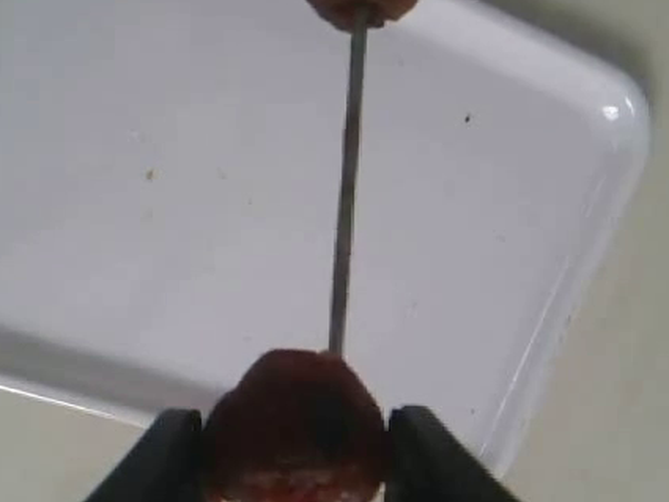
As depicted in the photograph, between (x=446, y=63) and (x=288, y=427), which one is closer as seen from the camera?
(x=288, y=427)

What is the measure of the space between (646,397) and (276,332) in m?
0.179

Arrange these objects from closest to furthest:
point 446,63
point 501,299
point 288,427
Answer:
point 288,427 → point 446,63 → point 501,299

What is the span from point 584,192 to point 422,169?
0.074 metres

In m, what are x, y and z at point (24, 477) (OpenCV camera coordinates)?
(-0.120, 0.088, 0.296)

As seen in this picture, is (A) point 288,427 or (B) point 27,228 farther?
(B) point 27,228

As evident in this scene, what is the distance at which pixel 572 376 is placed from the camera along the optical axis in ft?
1.164

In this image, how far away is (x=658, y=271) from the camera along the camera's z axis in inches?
14.00

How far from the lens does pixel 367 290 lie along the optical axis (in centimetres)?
31.7

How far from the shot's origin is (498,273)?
332 mm

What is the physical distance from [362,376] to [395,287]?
1.59 inches

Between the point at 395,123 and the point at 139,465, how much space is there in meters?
0.229

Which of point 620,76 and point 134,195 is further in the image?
point 620,76

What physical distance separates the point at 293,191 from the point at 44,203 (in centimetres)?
9.3

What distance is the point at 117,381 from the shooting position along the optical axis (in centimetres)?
29.6

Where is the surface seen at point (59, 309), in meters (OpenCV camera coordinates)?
(-0.103, 0.022, 0.286)

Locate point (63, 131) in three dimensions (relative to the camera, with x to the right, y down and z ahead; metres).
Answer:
(-0.097, -0.043, 0.273)

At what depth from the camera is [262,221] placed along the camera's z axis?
0.983ft

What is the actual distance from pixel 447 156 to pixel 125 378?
15.5 centimetres

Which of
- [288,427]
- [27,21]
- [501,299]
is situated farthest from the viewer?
[501,299]

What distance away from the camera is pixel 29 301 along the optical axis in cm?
28.2

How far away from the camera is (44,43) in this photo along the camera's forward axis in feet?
0.869

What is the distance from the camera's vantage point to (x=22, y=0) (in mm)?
260
